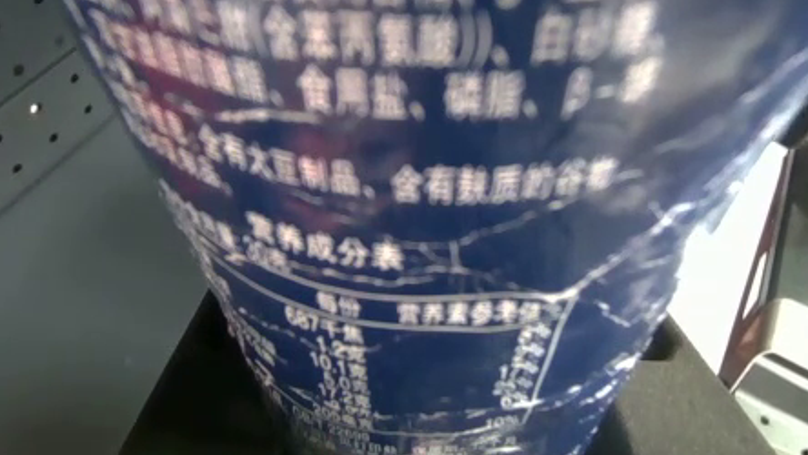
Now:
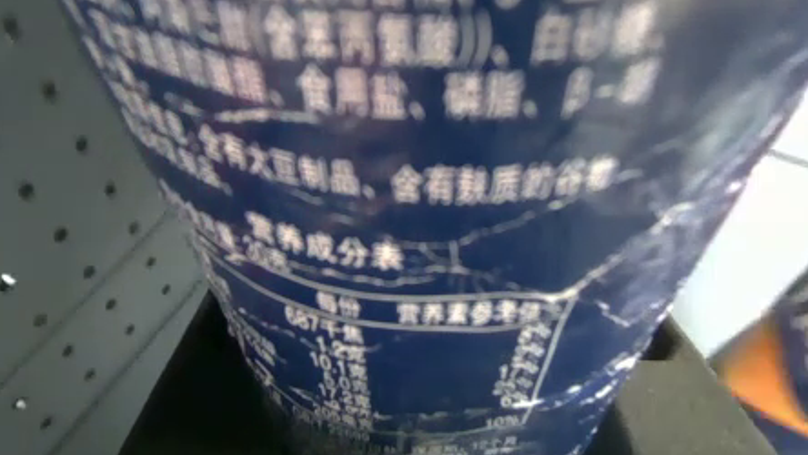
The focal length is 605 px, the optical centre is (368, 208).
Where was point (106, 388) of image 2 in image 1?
[31, 185]
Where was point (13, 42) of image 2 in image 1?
out of view
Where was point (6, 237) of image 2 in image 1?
out of view
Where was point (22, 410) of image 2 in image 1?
out of view
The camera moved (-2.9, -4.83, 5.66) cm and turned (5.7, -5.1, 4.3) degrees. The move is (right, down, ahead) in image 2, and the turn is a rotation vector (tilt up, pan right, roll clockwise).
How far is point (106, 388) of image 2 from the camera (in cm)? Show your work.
In image 1: (31, 185)
Lens distortion: small
Without the rotation = (31, 185) rotated by (-5.7, 5.1, -4.3) degrees = (99, 267)
Disparity in y = 267 − 388 = -121 px
Pixels from centre = 267 − 208 = 59 px
Depth = (focal length × move down − pixels from centre × move ahead) ÷ disparity = (605 × (-4.83) − 59 × 5.66) ÷ (-121) = (-2922.15 − 333.94) ÷ (-121) = -3256.09 ÷ (-121) = 26.9 cm
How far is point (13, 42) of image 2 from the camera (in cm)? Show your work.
In image 1: out of view, so can't triangulate
Depth ≈ 17.7 cm
